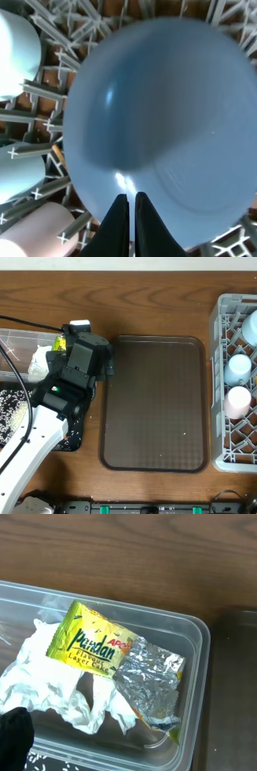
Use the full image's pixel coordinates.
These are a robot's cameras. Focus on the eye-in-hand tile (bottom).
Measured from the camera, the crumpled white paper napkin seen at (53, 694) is 25 cm away.
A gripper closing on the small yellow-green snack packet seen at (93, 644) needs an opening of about 6 cm.
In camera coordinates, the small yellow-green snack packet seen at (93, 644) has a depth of 24 cm.
